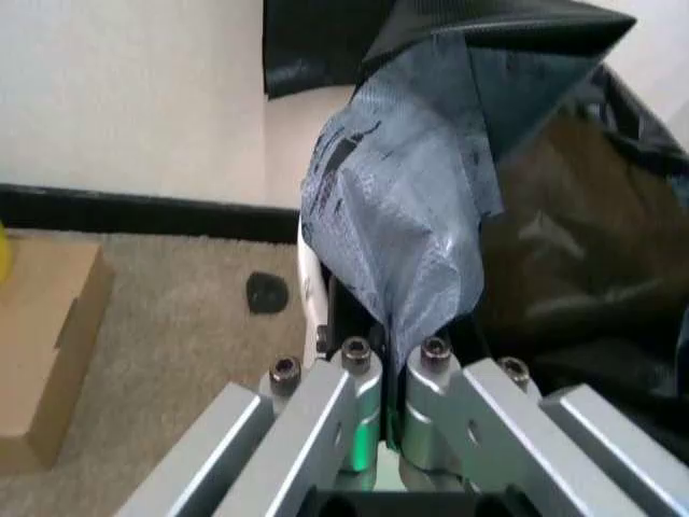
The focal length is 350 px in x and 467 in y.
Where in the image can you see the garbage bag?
[401, 215]

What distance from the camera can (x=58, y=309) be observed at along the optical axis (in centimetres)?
37.6

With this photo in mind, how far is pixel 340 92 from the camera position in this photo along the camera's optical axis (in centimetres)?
45.3

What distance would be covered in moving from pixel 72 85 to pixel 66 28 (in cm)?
4.9

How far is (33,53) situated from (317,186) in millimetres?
441

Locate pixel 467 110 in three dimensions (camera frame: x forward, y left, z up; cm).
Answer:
(11.2, -4.0, 3.6)

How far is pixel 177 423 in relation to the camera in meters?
0.395

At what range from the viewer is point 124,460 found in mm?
360

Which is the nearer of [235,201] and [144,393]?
[144,393]

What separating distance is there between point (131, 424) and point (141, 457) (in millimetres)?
34

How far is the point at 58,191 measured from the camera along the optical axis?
19.15 inches

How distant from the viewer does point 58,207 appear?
1.603 feet

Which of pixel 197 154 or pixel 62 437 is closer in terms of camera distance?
pixel 62 437

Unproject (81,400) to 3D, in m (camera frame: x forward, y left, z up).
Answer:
(0.386, 0.291, -0.117)

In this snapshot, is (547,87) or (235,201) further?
(235,201)

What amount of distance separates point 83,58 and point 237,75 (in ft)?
0.531

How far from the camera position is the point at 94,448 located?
361mm

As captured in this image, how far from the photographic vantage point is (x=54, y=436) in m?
0.344
